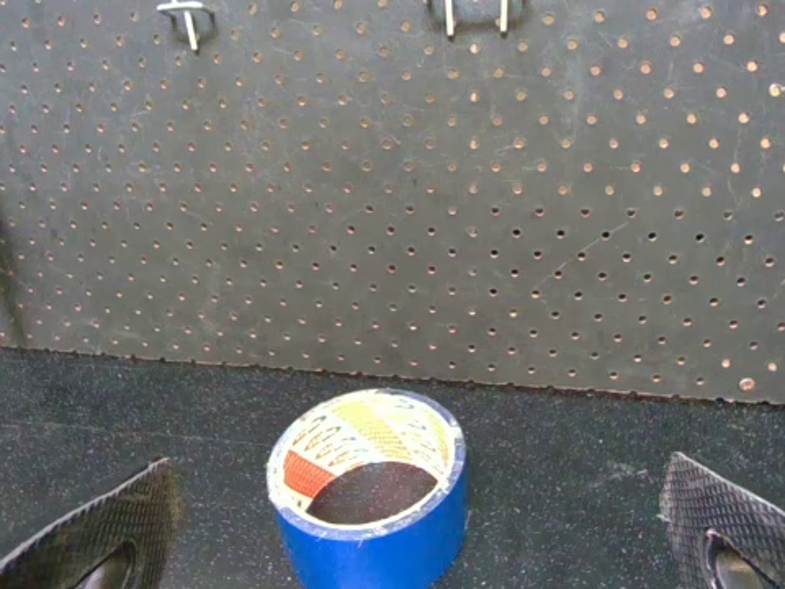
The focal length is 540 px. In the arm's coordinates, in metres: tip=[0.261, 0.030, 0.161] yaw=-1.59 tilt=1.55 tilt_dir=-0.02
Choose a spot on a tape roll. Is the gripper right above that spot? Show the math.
Tape roll: at (367, 476)
Where the gripper would land: below the picture
Offset right in the picture ≈ -0.041 m
Offset up in the picture ≈ 0.138 m
Picture right, in the arm's axes = (cos(yaw), sin(yaw)) = (cos(-1.59), sin(-1.59)) = (-0.019, -1.000)
Picture up, in the arm's axes = (-sin(yaw), cos(yaw)) = (1.000, -0.019)
Move = offset right × picture right + offset up × picture up = -0.041 × (-0.019, -1.000) + 0.138 × (1.000, -0.019) = (0.139, 0.038) m
Goal = tip + move = (0.261, 0.030) + (0.139, 0.038) = (0.400, 0.068) m
Distance to move = √(0.139² + 0.038²) = 0.144 m
Lined up (within 0.02 m)? 0.144 ≥ 0.02, so no
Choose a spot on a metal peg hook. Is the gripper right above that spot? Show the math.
Metal peg hook: at (188, 25)
Where the gripper would land: below the picture
Offset right in the picture ≈ -0.137 m
Offset up in the picture ≈ 0.271 m
Picture right, in the arm's axes = (cos(yaw), sin(yaw)) = (cos(-1.59), sin(-1.59)) = (-0.019, -1.000)
Picture up, in the arm's axes = (-sin(yaw), cos(yaw)) = (1.000, -0.019)
Move = offset right × picture right + offset up × picture up = -0.137 × (-0.019, -1.000) + 0.271 × (1.000, -0.019) = (0.274, 0.132) m
Goal = tip + move = (0.261, 0.030) + (0.274, 0.132) = (0.535, 0.162) m
Distance to move = √(0.274² + 0.132²) = 0.304 m
Lined up (within 0.02 m)? 0.304 ≥ 0.02, so no
